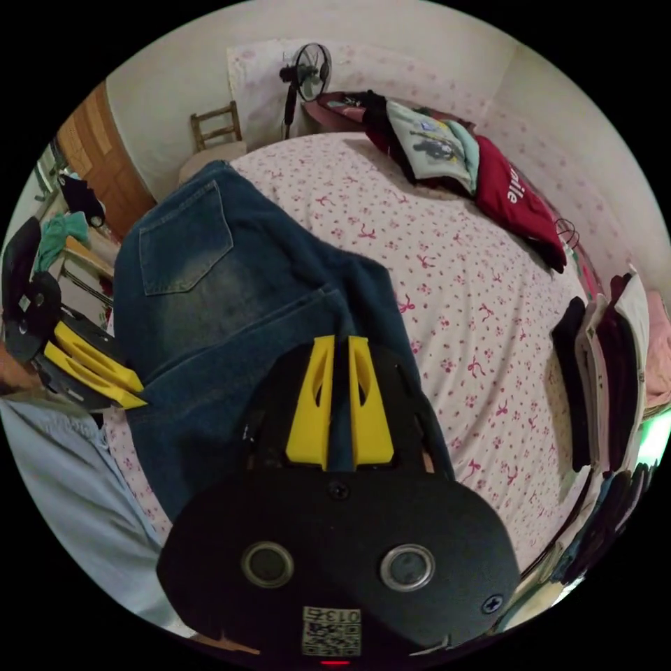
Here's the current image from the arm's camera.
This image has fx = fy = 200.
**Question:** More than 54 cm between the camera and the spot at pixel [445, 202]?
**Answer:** no

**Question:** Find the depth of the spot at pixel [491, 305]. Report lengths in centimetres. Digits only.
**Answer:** 24.4

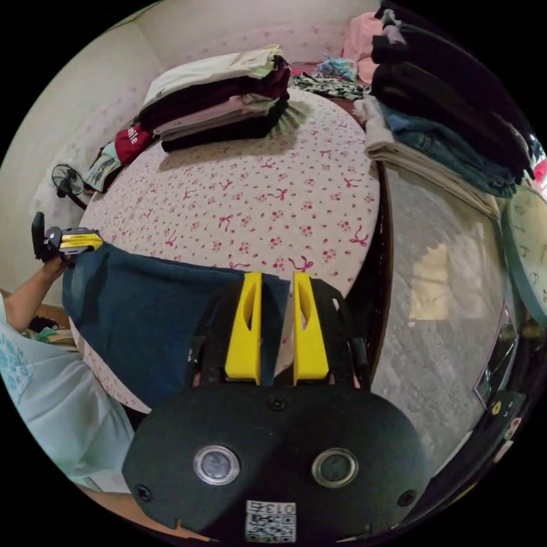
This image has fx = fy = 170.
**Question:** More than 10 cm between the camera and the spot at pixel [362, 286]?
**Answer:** yes

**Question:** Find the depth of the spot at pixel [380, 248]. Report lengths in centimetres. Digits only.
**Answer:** 20.7

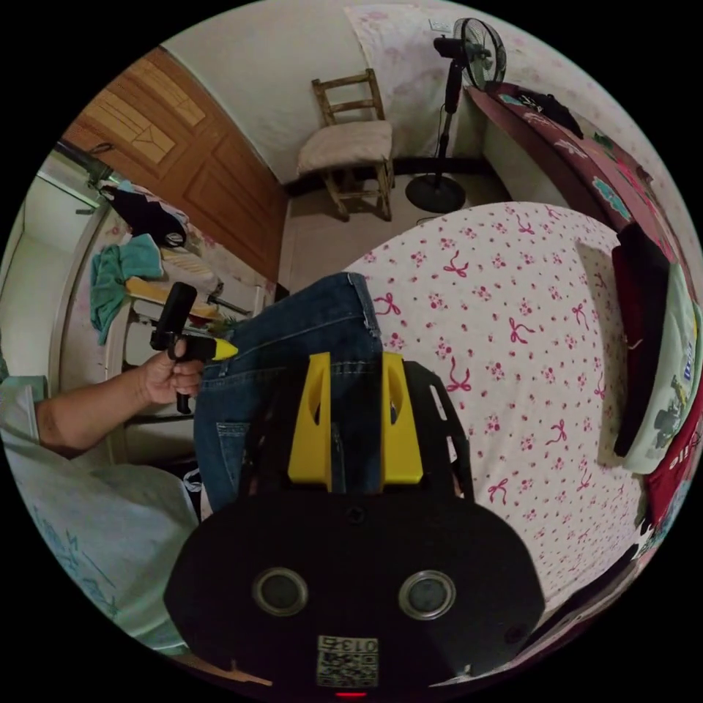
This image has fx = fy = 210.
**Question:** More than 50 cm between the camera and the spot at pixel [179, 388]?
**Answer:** no

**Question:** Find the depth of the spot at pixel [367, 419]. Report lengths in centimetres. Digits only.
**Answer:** 15.8

